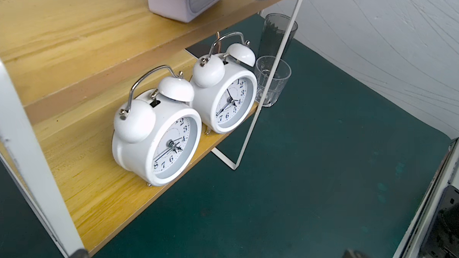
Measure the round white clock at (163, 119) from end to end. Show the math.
True size ≈ 9.1 cm
Endpoints: (132, 171), (187, 81)
Size in the image = √((187 − 132)² + (171 − 81)²) = 105 px
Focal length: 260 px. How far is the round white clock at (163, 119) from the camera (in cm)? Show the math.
Distance from the camera = focal length × true size ÷ size in the image = 260 × 9.1 ÷ 105 = 22.5 cm
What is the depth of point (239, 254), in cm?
40.0
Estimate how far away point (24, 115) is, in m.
0.10
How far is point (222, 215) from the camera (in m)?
0.43
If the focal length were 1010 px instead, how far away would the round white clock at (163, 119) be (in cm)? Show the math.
Distance from the camera = focal length × true size ÷ size in the image = 1010 × 9.1 ÷ 105 = 87.5 cm
